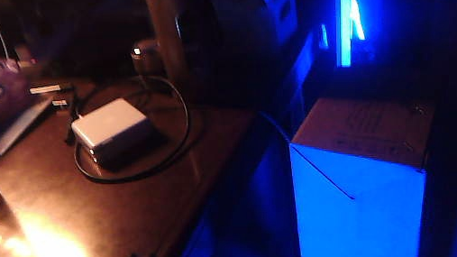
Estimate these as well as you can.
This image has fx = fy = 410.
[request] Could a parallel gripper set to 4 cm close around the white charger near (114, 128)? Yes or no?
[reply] No
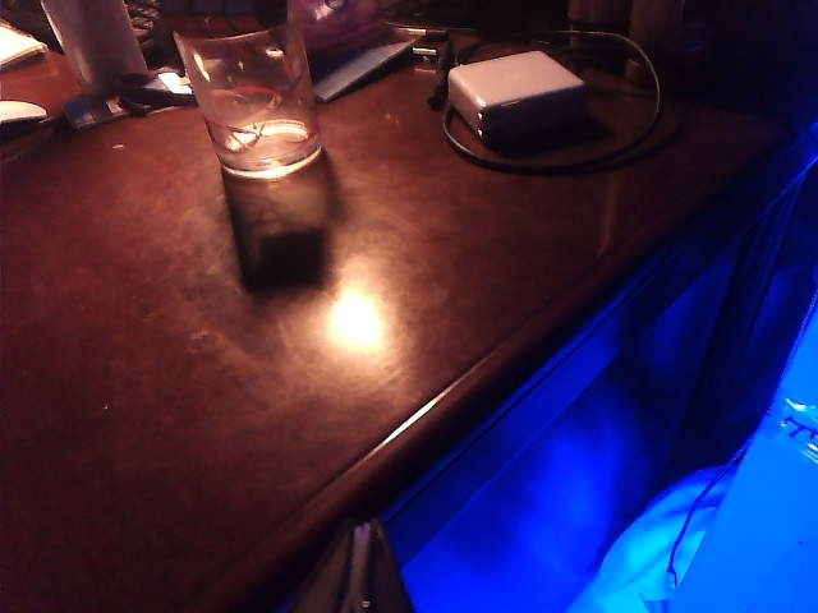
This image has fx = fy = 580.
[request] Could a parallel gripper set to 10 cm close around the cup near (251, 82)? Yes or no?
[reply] Yes
